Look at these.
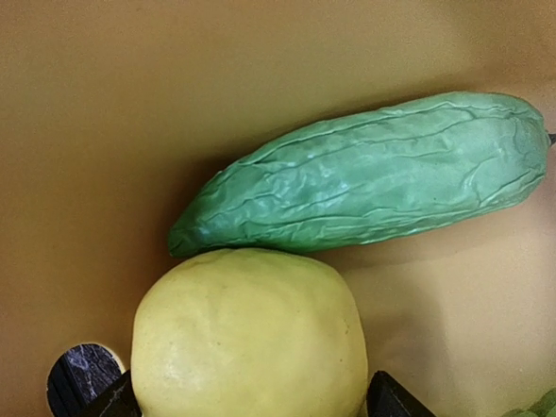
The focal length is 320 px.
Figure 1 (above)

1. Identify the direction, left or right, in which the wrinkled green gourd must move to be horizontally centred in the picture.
left
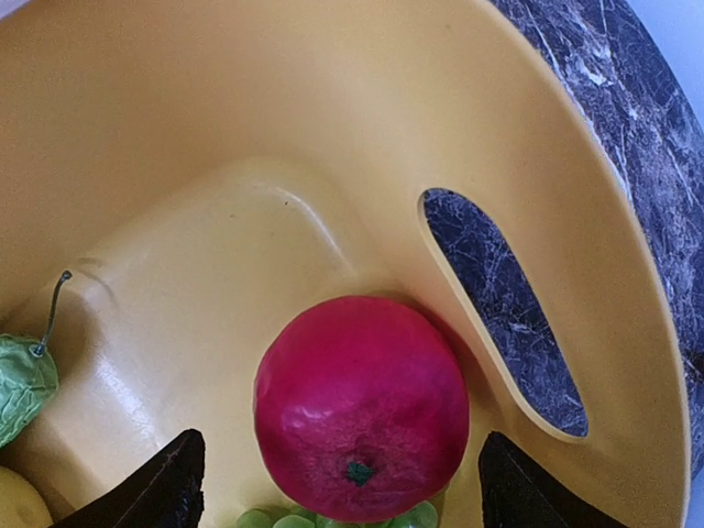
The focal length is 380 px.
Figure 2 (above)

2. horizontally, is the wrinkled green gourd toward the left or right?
left
